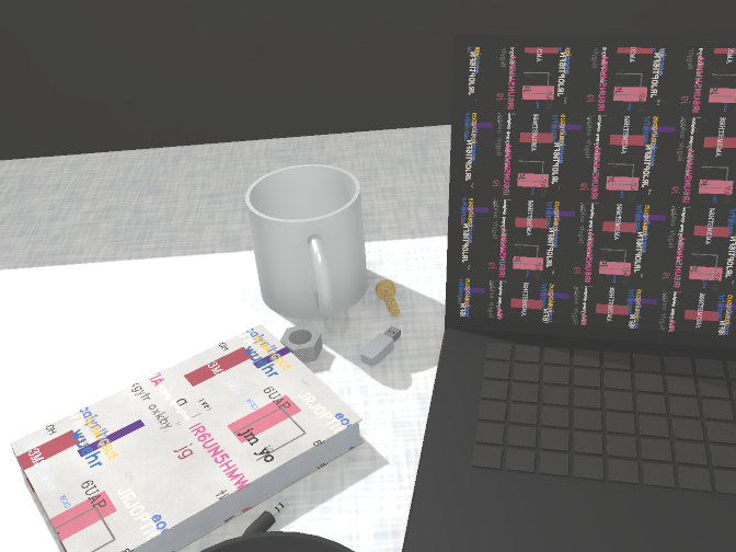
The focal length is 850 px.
In camera coordinates, the nut at (302, 342) has a depth of 610 millimetres.
The plug at (265, 519) and the mug at (308, 240) are 199 millimetres apart.
The distance from the camera to the surface at (598, 388) comes out to 539 millimetres.
The surface at (621, 325) sits 572 millimetres from the camera.
The actual distance between the book at (186, 448) and the nut at (302, 342) is close to 133 millimetres.
The distance from the camera to the book at (186, 448) comes out to 507 millimetres.
